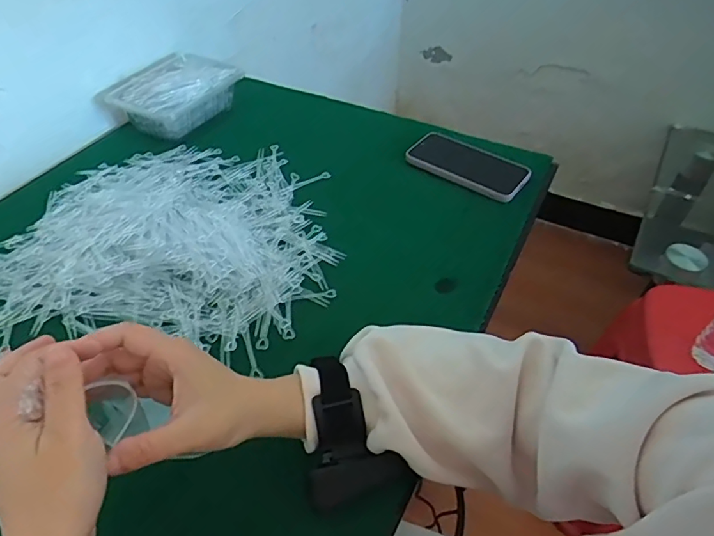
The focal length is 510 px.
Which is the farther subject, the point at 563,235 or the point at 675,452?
the point at 563,235

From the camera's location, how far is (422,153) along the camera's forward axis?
69.1cm

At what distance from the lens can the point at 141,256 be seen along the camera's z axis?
0.537 metres

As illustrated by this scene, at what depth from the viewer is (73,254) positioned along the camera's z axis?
54.7 centimetres

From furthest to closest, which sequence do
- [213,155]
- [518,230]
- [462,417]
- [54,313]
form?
[213,155] → [518,230] → [54,313] → [462,417]

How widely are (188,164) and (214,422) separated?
444mm

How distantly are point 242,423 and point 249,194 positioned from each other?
0.362 metres

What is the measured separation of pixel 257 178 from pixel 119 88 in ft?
0.854

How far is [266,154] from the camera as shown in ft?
2.340

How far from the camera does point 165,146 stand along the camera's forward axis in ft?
2.428

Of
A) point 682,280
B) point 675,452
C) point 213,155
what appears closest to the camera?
point 675,452

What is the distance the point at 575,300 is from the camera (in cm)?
165.2

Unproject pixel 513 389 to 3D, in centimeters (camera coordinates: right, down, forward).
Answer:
(11.8, 9.1, 38.4)

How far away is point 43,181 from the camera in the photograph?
67.4cm

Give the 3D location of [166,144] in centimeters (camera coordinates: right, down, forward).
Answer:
(-27.6, -17.9, 74.0)

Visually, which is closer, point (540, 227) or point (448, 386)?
point (448, 386)

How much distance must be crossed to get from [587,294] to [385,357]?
1445mm

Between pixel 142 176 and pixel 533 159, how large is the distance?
1.692 feet

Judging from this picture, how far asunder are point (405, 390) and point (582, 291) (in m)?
1.433

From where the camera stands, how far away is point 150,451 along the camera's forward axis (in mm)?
316

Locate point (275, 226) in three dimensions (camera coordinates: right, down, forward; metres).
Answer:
(-0.095, -0.048, 0.595)

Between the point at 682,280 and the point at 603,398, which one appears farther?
the point at 682,280

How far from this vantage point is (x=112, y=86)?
0.740m
